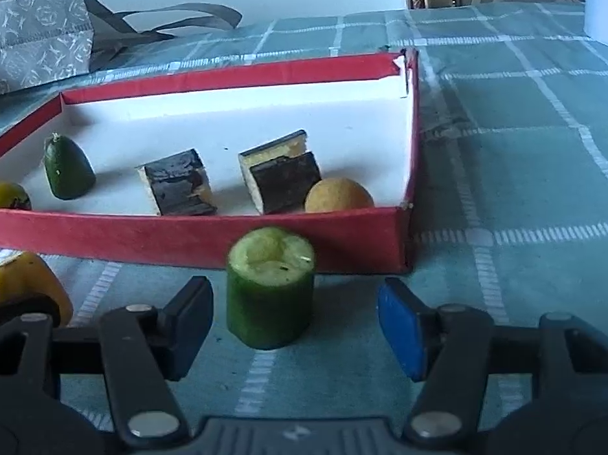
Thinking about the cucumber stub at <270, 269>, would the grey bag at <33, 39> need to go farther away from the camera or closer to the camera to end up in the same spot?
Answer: closer
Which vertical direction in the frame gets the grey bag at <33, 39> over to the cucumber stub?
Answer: down
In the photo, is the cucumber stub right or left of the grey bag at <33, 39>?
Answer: right
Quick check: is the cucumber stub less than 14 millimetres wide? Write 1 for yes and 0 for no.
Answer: 0
